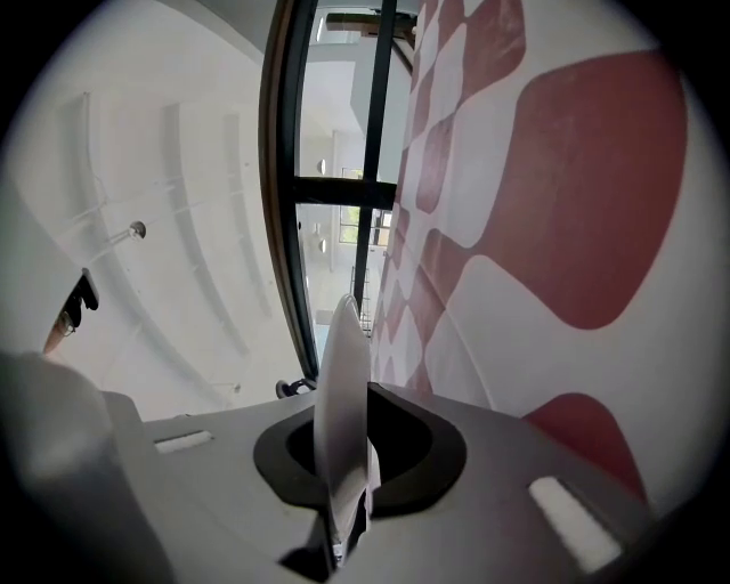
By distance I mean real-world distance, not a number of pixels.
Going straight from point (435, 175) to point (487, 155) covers 7.1 cm.
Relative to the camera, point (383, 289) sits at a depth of 33.9 cm.
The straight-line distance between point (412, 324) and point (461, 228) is 10.5 cm.
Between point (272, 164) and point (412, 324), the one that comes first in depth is point (412, 324).
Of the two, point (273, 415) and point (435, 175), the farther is point (435, 175).
